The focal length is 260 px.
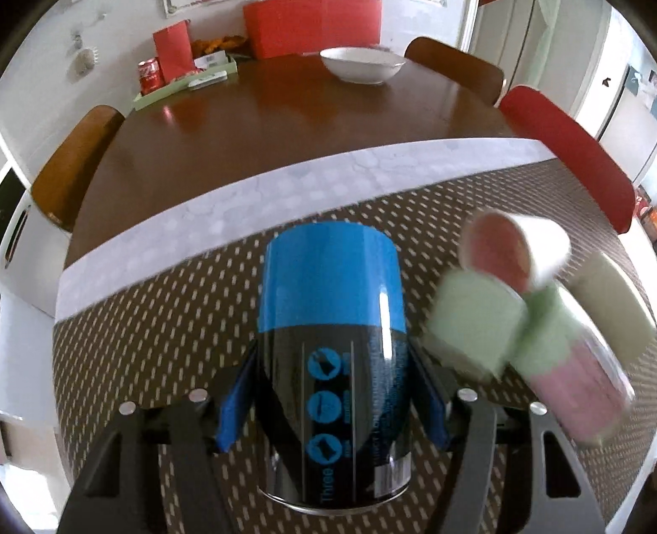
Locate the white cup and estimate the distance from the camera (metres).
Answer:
(535, 249), 0.132 metres

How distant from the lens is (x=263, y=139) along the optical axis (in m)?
0.29

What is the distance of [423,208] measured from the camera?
0.756ft

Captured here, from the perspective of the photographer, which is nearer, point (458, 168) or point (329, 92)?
point (458, 168)

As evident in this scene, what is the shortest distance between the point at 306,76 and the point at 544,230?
1.685 ft

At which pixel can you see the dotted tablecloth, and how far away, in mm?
[161,316], 175 mm

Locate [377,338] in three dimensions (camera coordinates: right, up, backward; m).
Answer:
(0.017, -0.025, -0.086)

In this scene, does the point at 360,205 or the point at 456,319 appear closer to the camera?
the point at 456,319

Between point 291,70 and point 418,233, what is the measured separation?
523 millimetres

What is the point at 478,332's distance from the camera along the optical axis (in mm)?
120

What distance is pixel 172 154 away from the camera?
294 mm

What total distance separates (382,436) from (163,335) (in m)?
0.17

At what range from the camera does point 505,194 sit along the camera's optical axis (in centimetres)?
25.0

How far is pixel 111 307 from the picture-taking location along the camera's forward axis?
0.18 meters

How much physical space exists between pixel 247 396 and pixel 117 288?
201mm

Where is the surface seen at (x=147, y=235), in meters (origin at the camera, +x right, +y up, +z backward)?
(-0.186, 0.035, -0.218)

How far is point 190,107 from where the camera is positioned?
1.262ft

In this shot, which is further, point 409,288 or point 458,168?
point 458,168

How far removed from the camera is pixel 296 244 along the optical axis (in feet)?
0.34
